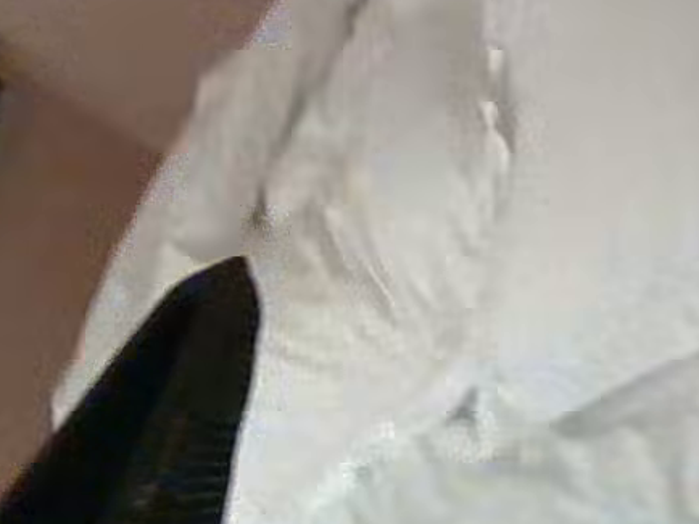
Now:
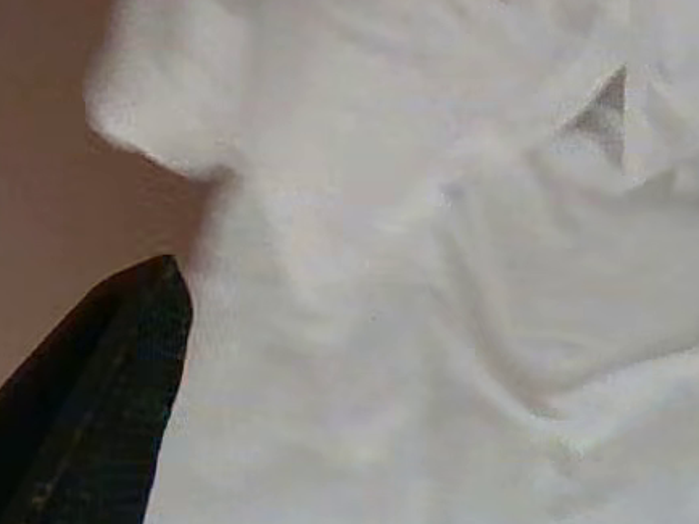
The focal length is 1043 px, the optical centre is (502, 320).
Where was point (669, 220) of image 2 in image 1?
[517, 485]
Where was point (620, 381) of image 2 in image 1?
out of view
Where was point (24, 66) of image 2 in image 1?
out of view
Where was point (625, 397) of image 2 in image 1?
out of view
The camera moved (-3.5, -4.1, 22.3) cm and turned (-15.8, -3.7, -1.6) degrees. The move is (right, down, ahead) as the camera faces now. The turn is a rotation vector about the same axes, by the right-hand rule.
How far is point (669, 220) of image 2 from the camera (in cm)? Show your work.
Same point in image 1: (517, 485)
Lens distortion: small
Without the rotation = (517, 485) rotated by (15.8, 3.7, 1.6) degrees = (584, 197)
Parallax in x = 584 − 669 = -85 px
Pixels from centre = 584 − 502 = 82 px
Depth = (focal length × move right − pixels from centre × move ahead) ÷ parallax = (1043 × (-3.5) − 82 × 22.3) ÷ (-85) = (-3650.5 − 1828.6) ÷ (-85) = -5479.1 ÷ (-85) = 64.5 cm
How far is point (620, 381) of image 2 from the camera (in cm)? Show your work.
Same point in image 1: out of view, so can't triangulate
Estimated depth ≈ 63.7 cm
